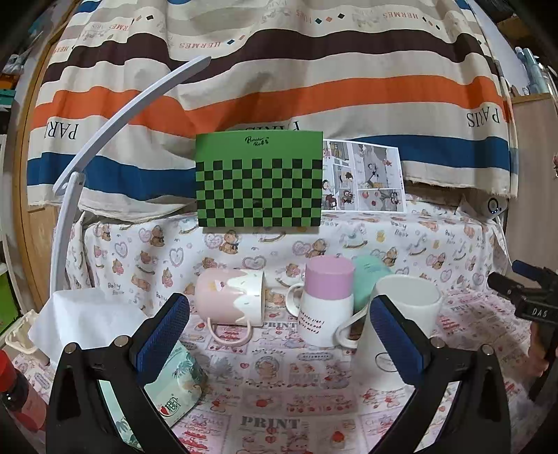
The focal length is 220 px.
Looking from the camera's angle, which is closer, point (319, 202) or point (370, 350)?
point (370, 350)

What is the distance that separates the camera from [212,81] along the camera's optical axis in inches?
11.31

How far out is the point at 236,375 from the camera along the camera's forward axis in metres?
0.199

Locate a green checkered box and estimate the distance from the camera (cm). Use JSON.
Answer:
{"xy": [260, 180], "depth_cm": 27.6}

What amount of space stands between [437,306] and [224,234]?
282mm

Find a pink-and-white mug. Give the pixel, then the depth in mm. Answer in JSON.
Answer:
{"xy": [230, 300], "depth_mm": 260}

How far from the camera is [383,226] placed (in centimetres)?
31.7

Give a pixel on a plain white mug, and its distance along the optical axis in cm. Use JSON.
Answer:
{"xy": [406, 307], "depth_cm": 14.8}

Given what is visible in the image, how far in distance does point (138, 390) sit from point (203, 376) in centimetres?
16.6

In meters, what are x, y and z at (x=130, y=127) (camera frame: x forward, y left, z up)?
(0.273, 0.254, 0.182)

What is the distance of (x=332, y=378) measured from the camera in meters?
0.195

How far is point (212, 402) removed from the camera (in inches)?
6.22

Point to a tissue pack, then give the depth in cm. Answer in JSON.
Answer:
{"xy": [174, 388], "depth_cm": 13.8}

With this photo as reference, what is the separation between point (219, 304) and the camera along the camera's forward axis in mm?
260

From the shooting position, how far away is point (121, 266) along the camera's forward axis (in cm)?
33.2

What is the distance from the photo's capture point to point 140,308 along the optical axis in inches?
13.67

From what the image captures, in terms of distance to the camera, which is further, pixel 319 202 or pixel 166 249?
pixel 166 249

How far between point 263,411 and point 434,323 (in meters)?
0.182

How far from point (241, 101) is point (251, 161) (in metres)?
0.141

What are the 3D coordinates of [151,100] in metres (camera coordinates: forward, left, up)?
(0.169, 0.137, 0.143)
